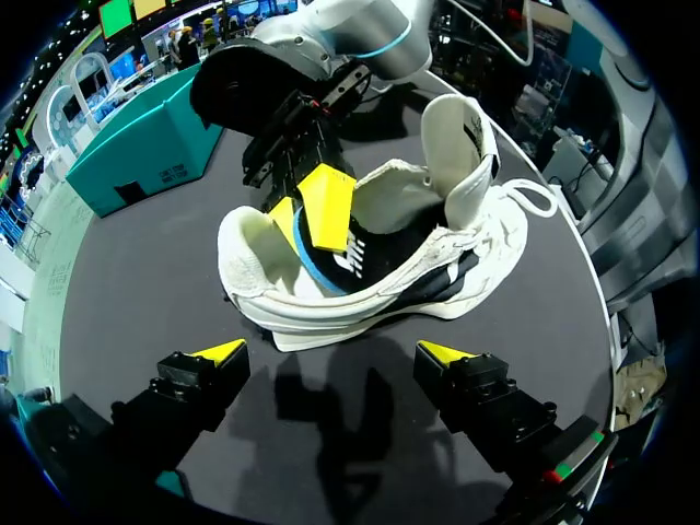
**Question:** For this image, is the camera closer to the spot at pixel [492, 259] or not, when compared with the shoe seen at [439, 245]?
Options: Yes | No
**Answer:** No

**Question:** What's the range from the camera to the spot at pixel [311, 160]?
Options: 3.1 cm | 7.3 cm | 11.2 cm | 4.7 cm
**Answer:** 11.2 cm

**Question:** From where this photo was taken, how far away is the spot at pixel [328, 254]?
Options: 12.3 cm | 19.1 cm
**Answer:** 12.3 cm

**Question:** The spot at pixel [206, 369] or the spot at pixel [258, 357]: which one is farther away from the camera?
Options: the spot at pixel [206, 369] | the spot at pixel [258, 357]
**Answer:** the spot at pixel [258, 357]

**Question:** Report the depth value at the spot at pixel [311, 328].
Options: 22.8 cm | 13.8 cm | 8.3 cm | 37.9 cm
**Answer:** 13.8 cm

**Question:** Tell me the distance from the viewpoint to the spot at pixel [539, 305].
Options: 6.0 cm | 19.8 cm | 10.9 cm
**Answer:** 19.8 cm

**Question:** how far apart the spot at pixel [492, 259] and the shoe seen at [439, 245]
Options: 9.2 cm | 16.8 cm
**Answer:** 9.2 cm

